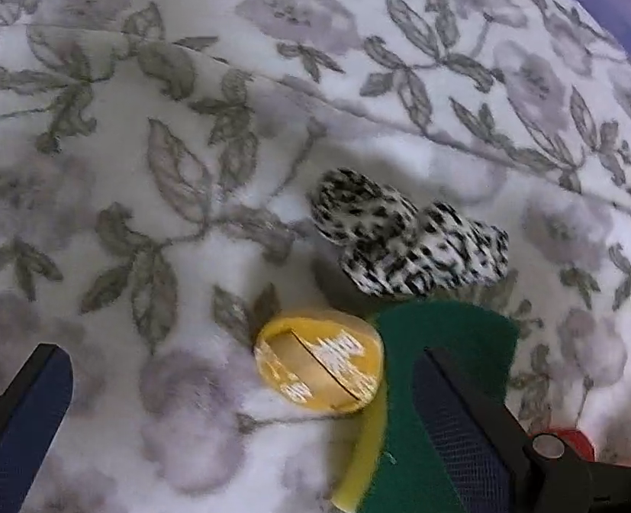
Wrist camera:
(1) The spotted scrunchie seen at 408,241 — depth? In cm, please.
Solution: 17.7 cm
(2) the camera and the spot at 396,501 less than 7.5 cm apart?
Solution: no
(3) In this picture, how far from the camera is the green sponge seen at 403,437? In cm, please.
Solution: 17.3 cm
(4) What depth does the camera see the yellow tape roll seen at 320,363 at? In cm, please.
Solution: 17.6 cm
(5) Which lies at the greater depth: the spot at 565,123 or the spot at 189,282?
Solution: the spot at 565,123
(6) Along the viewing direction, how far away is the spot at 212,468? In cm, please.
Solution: 18.2 cm
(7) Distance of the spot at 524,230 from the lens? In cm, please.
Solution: 25.3 cm
